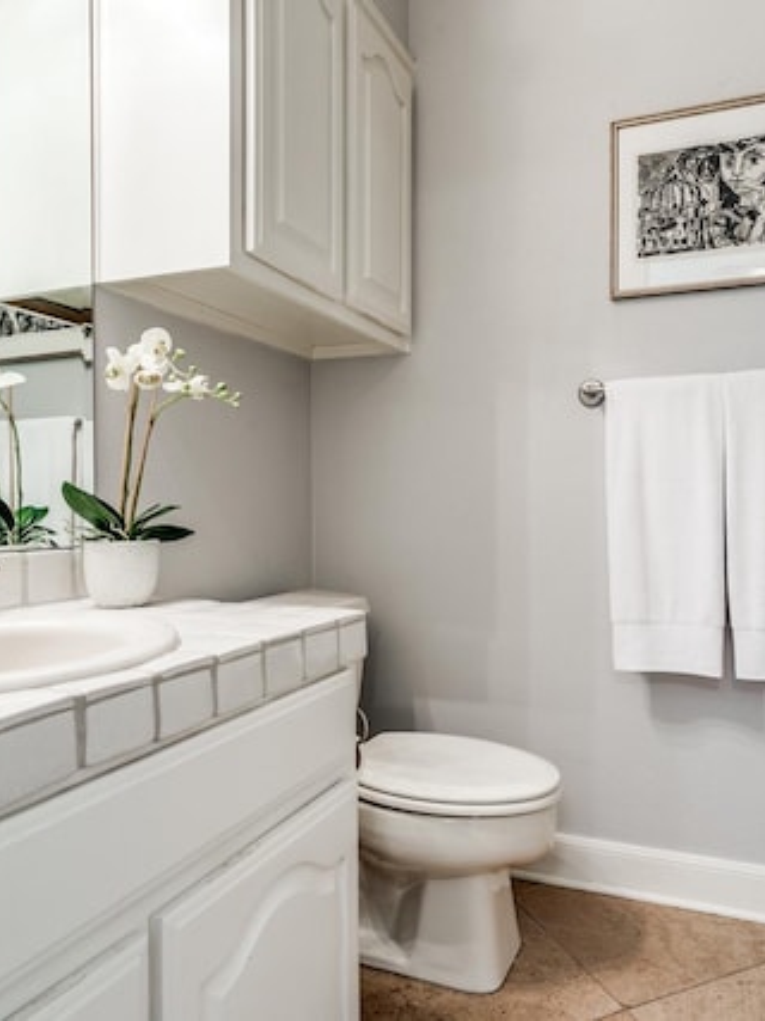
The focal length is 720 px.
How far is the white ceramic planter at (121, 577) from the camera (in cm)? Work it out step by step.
Edge pixels: (82, 572), (159, 572)
Actual size: about 13.1 cm
Apparent size = 159 - 82 = 77 px
Depth = focal length * actual size / apparent size = 720 * 13.1 / 77 = 122.5 cm
